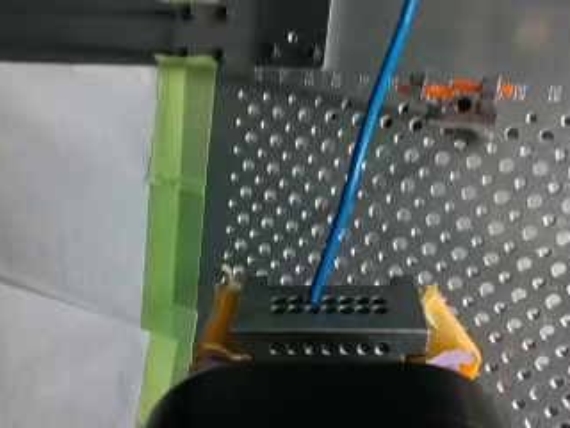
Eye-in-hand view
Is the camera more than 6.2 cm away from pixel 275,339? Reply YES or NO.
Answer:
YES
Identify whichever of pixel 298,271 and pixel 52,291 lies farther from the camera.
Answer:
Pixel 52,291
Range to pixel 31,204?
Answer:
49.2 cm
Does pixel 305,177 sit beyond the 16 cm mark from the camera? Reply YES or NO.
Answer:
YES
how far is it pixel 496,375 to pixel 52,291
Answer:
37.3 cm
